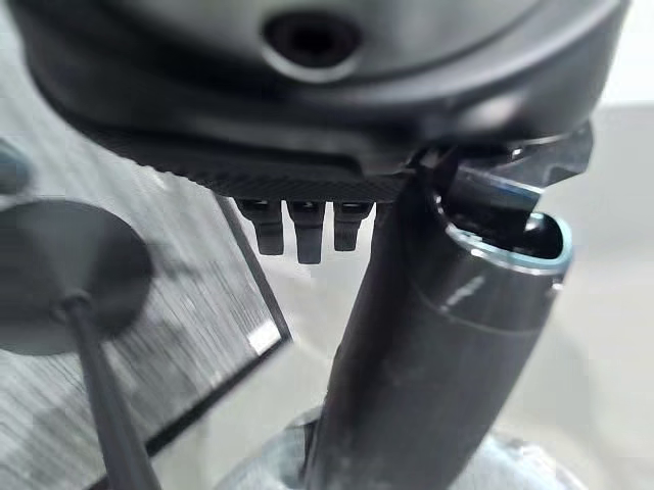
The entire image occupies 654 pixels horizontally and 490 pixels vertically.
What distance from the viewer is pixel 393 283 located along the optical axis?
0.220ft

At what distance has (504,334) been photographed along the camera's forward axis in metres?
0.060

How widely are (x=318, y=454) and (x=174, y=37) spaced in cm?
11.3

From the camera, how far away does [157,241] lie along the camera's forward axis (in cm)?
62.3

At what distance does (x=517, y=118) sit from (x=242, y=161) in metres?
0.051

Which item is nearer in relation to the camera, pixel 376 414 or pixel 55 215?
pixel 376 414

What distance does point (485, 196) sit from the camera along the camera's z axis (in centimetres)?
5.7

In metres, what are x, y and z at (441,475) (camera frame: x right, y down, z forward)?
(0.027, 0.058, 0.083)

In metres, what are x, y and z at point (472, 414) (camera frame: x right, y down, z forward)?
(0.030, 0.036, 0.071)

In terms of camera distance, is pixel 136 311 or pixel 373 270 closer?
pixel 373 270

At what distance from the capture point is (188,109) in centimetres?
5.2

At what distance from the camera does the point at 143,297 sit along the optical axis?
2.012 feet

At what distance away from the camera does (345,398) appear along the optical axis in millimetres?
83

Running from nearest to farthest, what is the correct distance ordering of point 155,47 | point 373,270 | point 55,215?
point 155,47, point 373,270, point 55,215

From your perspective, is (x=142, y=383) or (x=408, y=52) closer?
(x=408, y=52)

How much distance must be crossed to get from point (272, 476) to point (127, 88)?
0.127m

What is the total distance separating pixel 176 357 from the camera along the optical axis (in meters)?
0.674

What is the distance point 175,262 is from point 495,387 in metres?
0.693

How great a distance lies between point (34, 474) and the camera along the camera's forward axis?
54.7 centimetres

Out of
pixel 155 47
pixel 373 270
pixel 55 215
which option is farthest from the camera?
pixel 55 215

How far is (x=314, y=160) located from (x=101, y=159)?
664 millimetres

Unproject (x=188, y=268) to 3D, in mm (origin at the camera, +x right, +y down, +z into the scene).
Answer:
(-330, 26, 667)

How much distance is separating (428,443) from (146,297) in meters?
0.679
